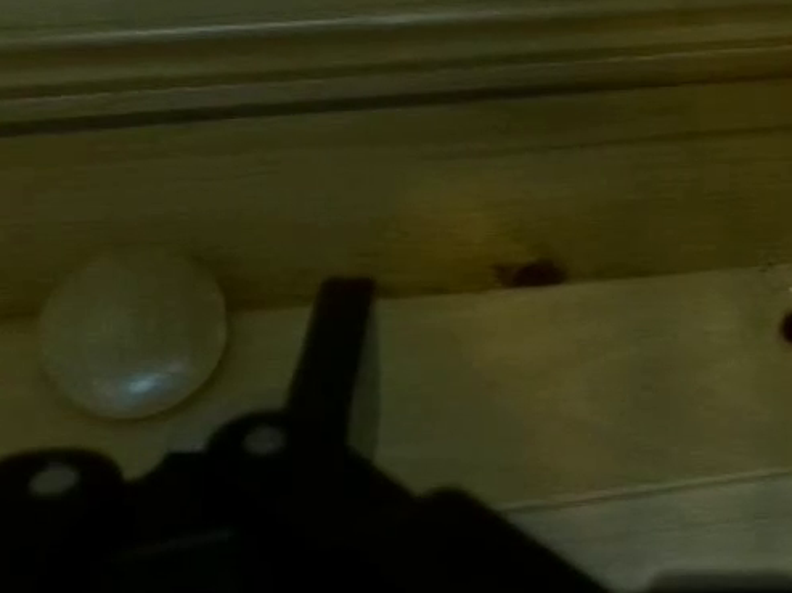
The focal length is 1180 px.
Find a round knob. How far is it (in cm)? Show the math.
Position in the image: (132, 325)
Endpoints: (40, 335), (225, 335)
Span in pixels = 225 − 40 = 185 px
Actual span ≈ 4.3 cm
Depth = focal length × actual span / span in pixels = 1180 × 4.3 / 185 = 27.4 cm
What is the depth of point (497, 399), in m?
0.30
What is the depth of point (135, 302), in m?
0.28
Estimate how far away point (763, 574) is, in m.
0.28
